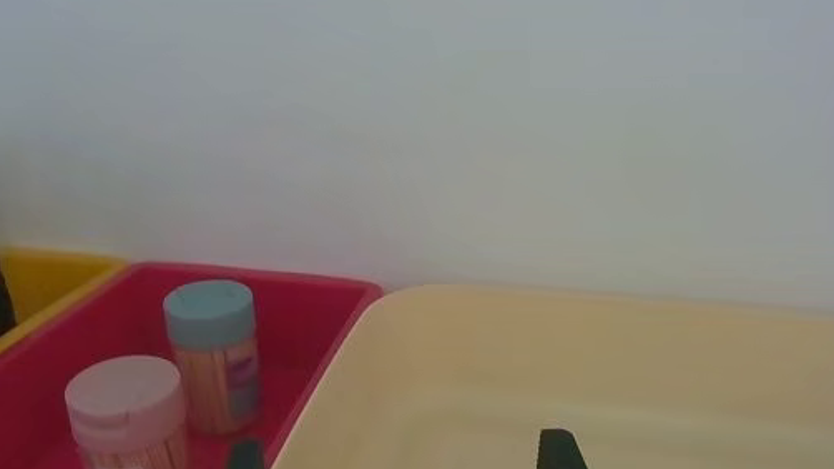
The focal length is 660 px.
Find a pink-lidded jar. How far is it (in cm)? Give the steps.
Position in the image: (125, 401)
Opposite edges: (82, 454), (184, 432)
Apparent span = √((184 - 82)² + (454 - 432)²) = 104 px
Real span ≈ 4.3 cm
Distance from the camera = focal length × real span / apparent span = 660 × 4.3 / 104 = 27.3 cm
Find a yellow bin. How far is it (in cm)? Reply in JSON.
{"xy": [47, 281], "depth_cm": 46.5}
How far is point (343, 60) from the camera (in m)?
0.364
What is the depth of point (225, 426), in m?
0.361
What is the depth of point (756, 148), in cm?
33.4
